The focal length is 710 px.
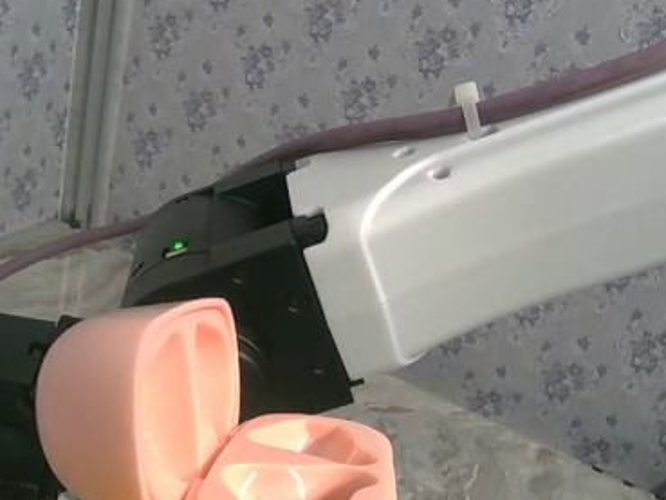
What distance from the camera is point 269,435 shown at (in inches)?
2.87

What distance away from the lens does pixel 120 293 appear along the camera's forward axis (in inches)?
27.31

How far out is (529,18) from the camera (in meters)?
0.637

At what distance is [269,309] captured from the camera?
17.8 centimetres

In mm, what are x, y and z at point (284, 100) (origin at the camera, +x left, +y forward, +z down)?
(51, 743, -152)

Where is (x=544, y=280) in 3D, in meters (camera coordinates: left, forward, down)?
(-0.053, 0.186, 0.008)

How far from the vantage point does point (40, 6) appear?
27.78 inches

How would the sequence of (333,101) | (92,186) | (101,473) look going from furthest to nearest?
(92,186)
(333,101)
(101,473)

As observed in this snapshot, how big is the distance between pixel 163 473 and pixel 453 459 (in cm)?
58.7

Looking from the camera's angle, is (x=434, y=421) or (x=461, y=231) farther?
(x=434, y=421)

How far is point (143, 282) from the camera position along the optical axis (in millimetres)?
180

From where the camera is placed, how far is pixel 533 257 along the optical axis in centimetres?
18.4

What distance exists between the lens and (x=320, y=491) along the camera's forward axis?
0.215ft

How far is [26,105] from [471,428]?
0.558 metres

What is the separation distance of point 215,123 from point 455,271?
63.6 centimetres

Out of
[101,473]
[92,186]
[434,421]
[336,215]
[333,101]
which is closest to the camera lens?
[101,473]

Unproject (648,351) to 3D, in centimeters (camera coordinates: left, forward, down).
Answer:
(-29.1, 68.0, 9.5)

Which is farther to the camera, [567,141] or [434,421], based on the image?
[434,421]

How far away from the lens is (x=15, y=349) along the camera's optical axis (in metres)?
0.195

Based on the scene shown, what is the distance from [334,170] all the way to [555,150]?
5.4 cm

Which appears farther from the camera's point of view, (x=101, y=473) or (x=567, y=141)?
(x=567, y=141)

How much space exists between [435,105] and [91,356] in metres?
0.655

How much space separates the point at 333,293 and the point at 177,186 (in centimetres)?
67.7
